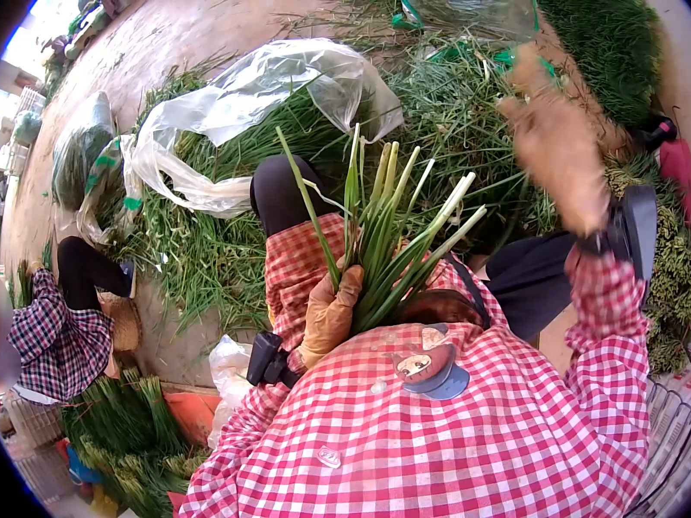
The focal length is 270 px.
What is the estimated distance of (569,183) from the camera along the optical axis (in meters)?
0.138

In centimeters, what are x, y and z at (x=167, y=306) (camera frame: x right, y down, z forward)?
(-69.9, 18.9, 86.9)

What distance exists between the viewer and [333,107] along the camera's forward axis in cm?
54.2

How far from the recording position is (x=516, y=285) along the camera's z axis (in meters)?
0.414

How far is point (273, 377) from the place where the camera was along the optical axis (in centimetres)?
29.3

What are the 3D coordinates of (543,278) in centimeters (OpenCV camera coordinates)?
(34.9, 3.7, 37.9)

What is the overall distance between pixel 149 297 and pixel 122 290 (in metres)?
0.177

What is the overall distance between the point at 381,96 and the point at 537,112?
1.509 ft

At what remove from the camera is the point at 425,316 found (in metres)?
0.322

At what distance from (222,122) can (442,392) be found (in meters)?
0.633

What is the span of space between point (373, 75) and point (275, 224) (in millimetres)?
411

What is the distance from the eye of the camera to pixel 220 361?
72.6 cm

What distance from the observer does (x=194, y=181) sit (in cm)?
50.4

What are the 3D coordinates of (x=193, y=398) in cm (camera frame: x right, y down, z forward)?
(-61.7, 56.0, 83.7)

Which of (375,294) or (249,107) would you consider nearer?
(375,294)

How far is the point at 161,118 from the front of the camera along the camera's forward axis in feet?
1.333

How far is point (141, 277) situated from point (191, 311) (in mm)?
331

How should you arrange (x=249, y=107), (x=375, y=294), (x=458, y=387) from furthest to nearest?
1. (x=249, y=107)
2. (x=375, y=294)
3. (x=458, y=387)

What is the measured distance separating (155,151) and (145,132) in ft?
0.246

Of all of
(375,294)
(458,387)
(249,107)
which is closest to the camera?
(458,387)

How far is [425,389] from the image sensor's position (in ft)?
0.623
